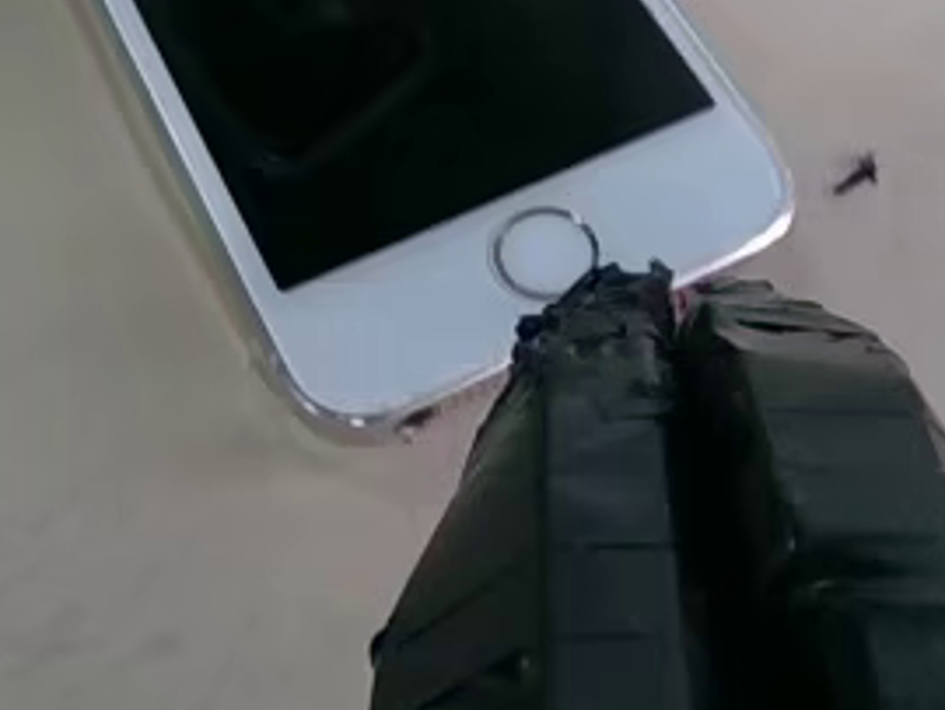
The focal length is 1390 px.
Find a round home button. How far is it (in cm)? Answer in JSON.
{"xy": [547, 250], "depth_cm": 14.9}
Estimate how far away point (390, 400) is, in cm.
13.9
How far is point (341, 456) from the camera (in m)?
0.14
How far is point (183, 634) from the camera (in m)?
0.13
